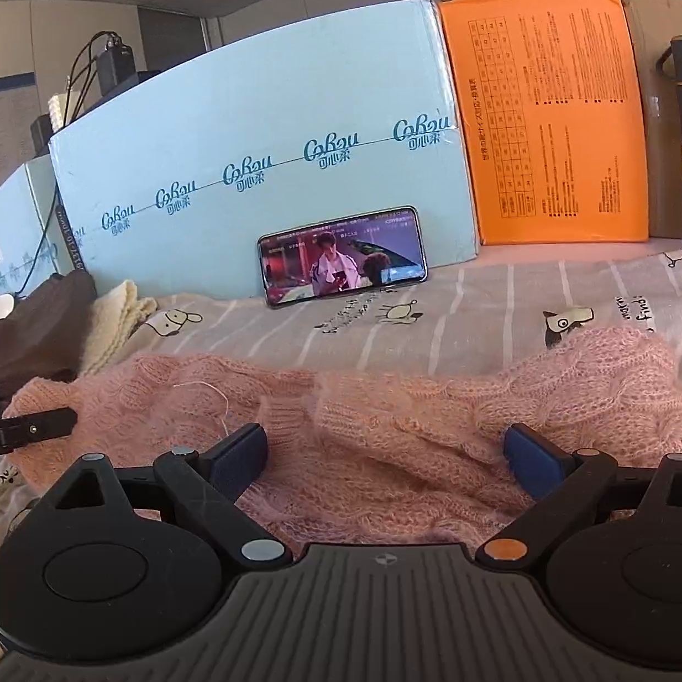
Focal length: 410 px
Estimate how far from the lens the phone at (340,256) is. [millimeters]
384 mm, roughly.
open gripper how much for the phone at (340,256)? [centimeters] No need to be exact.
Maybe 7 cm.
